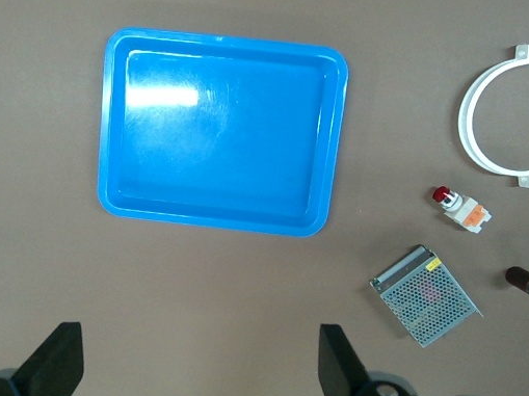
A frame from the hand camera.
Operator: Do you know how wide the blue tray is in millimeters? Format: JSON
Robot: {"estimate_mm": 337}
